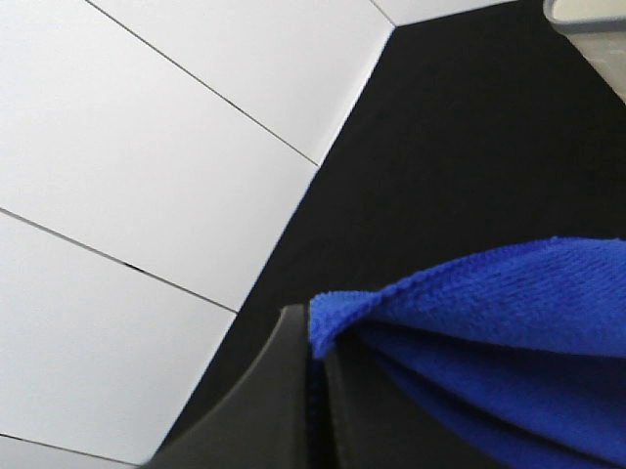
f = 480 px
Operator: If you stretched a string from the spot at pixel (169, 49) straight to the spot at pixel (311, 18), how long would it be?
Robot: 25.2 centimetres.
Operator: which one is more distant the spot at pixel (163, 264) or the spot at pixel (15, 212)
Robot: The spot at pixel (163, 264).
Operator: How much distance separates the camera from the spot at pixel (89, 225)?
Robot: 70.8 centimetres.
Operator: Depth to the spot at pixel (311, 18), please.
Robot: 83.0 centimetres.
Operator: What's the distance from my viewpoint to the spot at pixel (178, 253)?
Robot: 77.6 centimetres.
